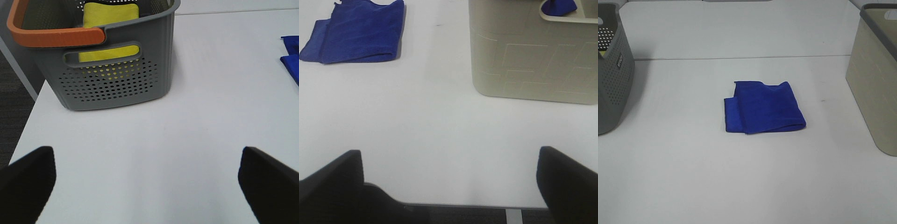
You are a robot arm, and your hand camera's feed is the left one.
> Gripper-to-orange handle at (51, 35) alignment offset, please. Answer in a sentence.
Lining up the fingers on the orange handle at (51, 35) means moving them 12.5 centimeters to the left and 4.6 centimeters up.
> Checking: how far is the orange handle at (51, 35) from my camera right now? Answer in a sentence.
The z-distance from the camera to the orange handle at (51, 35) is 30.8 centimeters.
